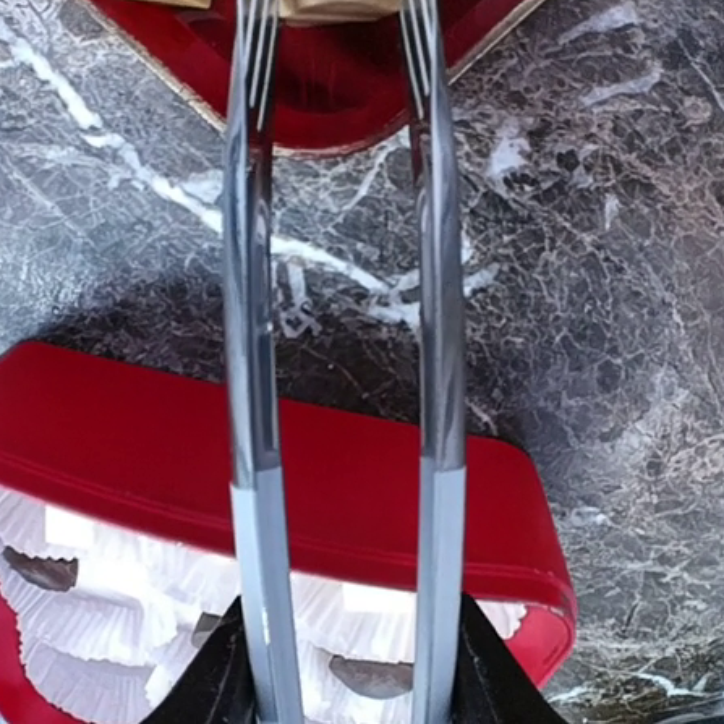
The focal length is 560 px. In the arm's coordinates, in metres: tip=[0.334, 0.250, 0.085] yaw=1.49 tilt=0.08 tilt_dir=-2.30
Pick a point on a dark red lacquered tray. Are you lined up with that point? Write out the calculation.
Dark red lacquered tray: pixel (339, 72)
Going straight down, the gripper lands at: (358, 549)
Error right in the image: about -0.008 m
Error up in the image: about 0.095 m
Image right, in the arm's axes = (cos(yaw), sin(yaw)) = (cos(1.49), sin(1.49)) = (0.081, 0.997)
Image up, in the arm's axes = (-sin(yaw), cos(yaw)) = (-0.997, 0.081)
Move = error right * image right + error up * image up = -0.008 * (0.081, 0.997) + 0.095 * (-0.997, 0.081) = (-0.095, 0.000) m
Goal = tip + move = (0.334, 0.250) + (-0.095, 0.000) = (0.239, 0.250) m
Length of the move = sqrt((-0.095)^2 + 0.000^2) = 0.095 m
Lined up (within 0.02 m)? 0.095 >= 0.02, so no
